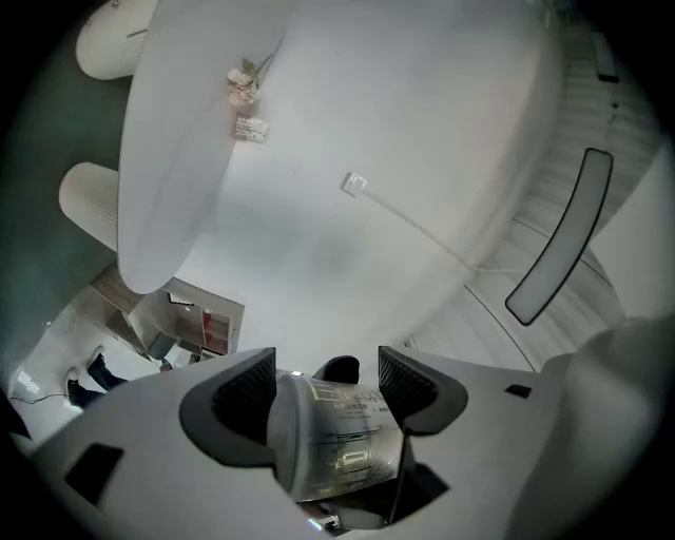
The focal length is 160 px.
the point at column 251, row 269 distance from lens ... 47 cm
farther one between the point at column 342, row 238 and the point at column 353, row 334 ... the point at column 353, row 334
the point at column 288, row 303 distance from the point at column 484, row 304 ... 81 cm
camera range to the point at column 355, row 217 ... 43 cm
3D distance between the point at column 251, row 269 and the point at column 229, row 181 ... 27 cm
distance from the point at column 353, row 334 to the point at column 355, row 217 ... 48 cm
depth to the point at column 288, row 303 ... 54 cm
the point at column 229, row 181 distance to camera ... 34 cm
